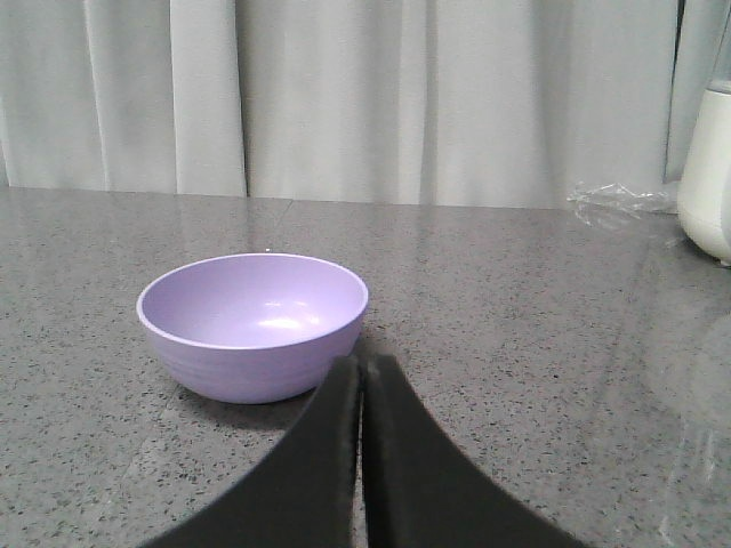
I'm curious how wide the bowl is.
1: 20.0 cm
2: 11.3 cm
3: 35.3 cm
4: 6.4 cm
2: 11.3 cm
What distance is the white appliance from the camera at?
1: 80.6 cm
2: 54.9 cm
2: 54.9 cm
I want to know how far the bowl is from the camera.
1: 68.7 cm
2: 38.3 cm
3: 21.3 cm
2: 38.3 cm
